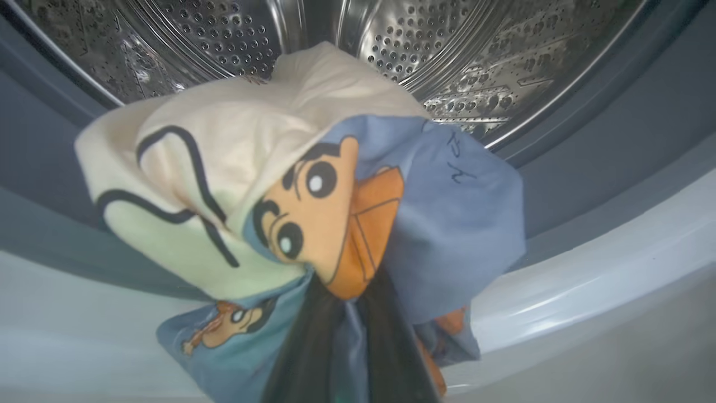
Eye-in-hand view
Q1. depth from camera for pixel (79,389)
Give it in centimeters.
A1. About 15.8 cm.

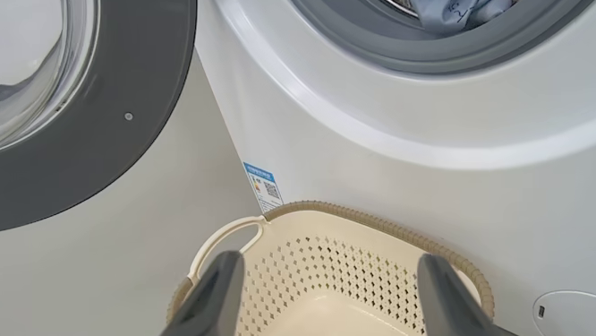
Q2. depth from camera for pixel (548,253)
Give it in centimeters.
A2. About 34.0 cm.

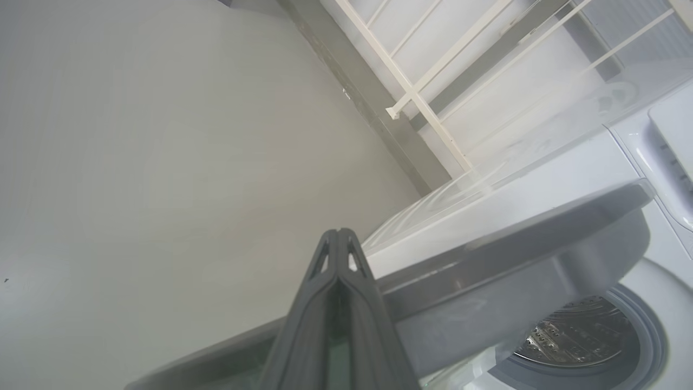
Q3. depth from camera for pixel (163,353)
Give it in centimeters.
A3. About 40.8 cm.

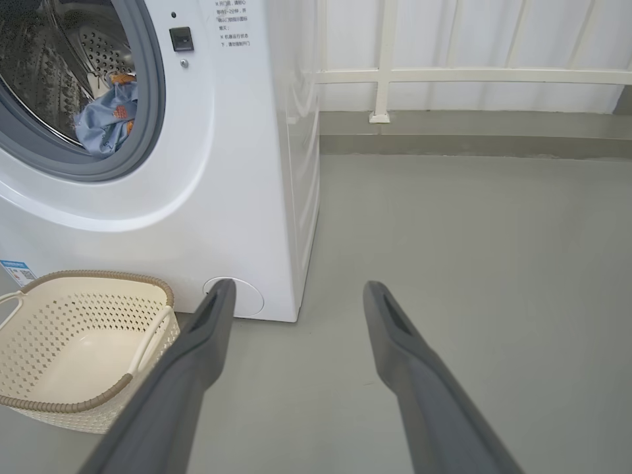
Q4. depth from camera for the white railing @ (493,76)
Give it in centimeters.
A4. About 98.3 cm.

